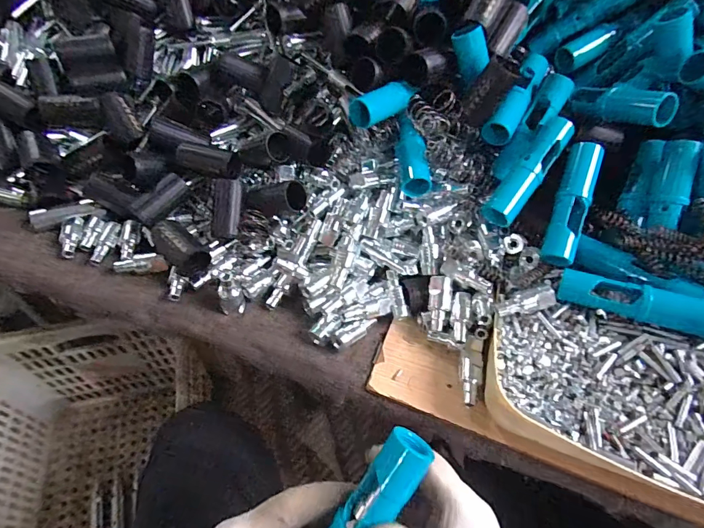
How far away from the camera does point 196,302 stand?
42.7 centimetres

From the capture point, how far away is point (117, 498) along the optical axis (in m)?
0.832

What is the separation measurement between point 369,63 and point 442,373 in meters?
0.331

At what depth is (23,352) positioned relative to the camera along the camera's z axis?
28.63 inches

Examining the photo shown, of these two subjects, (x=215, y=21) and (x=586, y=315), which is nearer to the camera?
(x=586, y=315)

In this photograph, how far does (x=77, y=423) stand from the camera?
90.2 centimetres

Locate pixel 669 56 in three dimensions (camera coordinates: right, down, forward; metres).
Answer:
(0.330, -0.215, 0.418)

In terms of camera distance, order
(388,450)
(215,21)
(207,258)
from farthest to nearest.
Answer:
(215,21) > (207,258) > (388,450)

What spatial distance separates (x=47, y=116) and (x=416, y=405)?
544mm

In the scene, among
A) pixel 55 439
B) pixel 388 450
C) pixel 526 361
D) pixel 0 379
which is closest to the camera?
pixel 388 450

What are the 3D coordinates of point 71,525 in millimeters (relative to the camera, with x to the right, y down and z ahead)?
(-559, 522, 821)

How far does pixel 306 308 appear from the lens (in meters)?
0.426

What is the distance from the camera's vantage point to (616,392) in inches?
13.05

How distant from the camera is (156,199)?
1.476 ft

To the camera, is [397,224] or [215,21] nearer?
[397,224]

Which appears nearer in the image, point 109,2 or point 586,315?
point 586,315

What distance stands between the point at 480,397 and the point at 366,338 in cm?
12.0

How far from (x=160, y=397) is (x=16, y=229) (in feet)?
1.841

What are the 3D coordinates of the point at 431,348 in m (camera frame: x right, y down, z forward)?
(0.081, 0.085, 0.410)

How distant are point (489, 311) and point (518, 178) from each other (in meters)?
0.135

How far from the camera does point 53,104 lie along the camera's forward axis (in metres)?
0.499

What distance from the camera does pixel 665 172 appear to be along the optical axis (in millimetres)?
397

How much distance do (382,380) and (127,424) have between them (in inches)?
32.23
